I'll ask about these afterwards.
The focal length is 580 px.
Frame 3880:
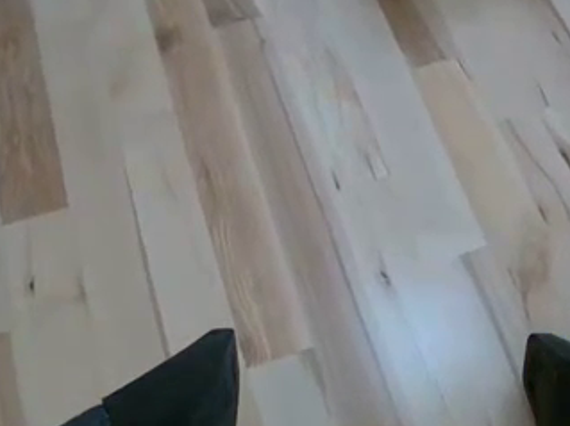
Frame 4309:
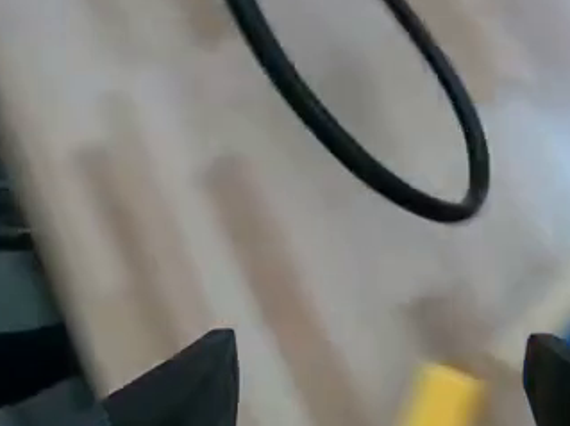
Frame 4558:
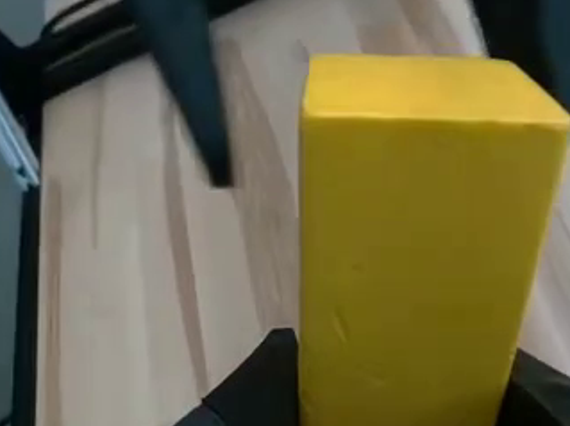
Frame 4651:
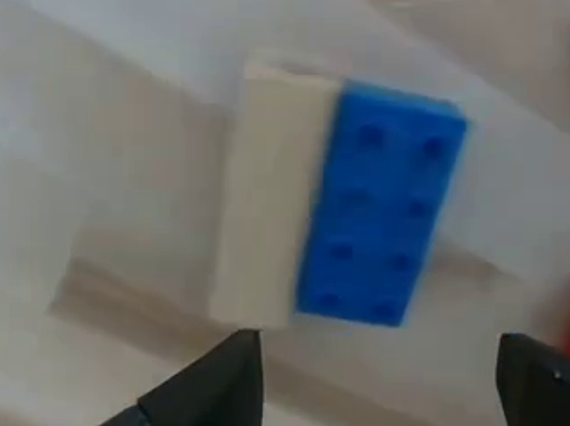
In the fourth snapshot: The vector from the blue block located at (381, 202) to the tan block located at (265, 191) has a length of 32 millimetres.
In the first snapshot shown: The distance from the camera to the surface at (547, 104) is 420 millimetres.
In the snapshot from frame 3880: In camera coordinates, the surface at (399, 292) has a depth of 371 millimetres.
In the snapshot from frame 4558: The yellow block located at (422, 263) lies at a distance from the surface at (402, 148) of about 15 millimetres.
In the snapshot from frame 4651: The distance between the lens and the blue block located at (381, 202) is 155 millimetres.
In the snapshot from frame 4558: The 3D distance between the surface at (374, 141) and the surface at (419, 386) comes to 37 millimetres.
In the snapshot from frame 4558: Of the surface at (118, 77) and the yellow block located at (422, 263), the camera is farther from the surface at (118, 77).
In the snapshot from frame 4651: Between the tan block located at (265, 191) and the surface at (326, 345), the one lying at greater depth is the surface at (326, 345).
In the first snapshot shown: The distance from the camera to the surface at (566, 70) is 431 millimetres.
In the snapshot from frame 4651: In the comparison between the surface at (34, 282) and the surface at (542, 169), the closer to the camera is the surface at (542, 169).
